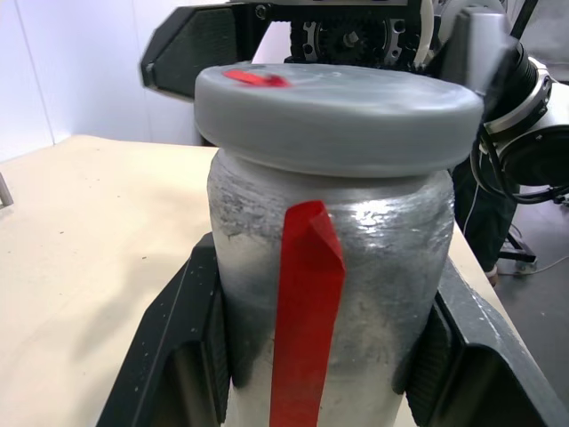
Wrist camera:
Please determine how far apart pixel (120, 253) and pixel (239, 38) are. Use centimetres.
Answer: 33.4 cm
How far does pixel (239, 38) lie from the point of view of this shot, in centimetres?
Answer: 12.3 cm
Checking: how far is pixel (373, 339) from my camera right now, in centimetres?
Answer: 6.0 cm
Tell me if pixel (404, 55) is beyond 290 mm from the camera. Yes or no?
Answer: no
